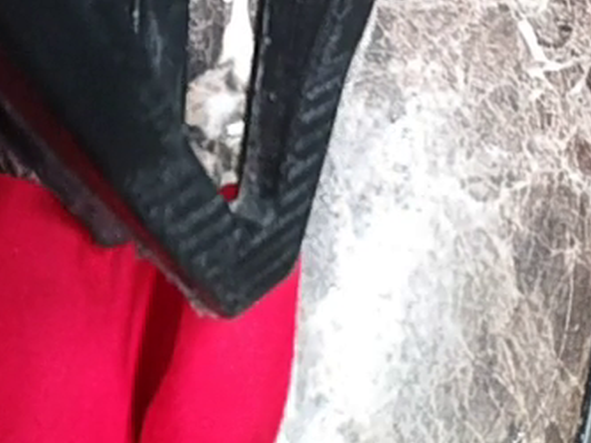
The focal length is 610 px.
What depth would a depth sensor at the camera report for the spot at (373, 323)?
About 0.118 m

Let me know the depth of the spot at (483, 183).
About 0.130 m

What's the range from the camera to the spot at (284, 298)?
About 0.104 m

If you measured straight from the spot at (373, 323) to the spot at (284, 298) with a ruler, what would you get?
About 0.023 m

Is the spot at (460, 133) located more distant from the camera compared to the spot at (9, 286)?
Yes

How far does the camera sit from the spot at (185, 332)?
About 0.099 m

What depth does the camera see the spot at (130, 401) at?
About 0.098 m

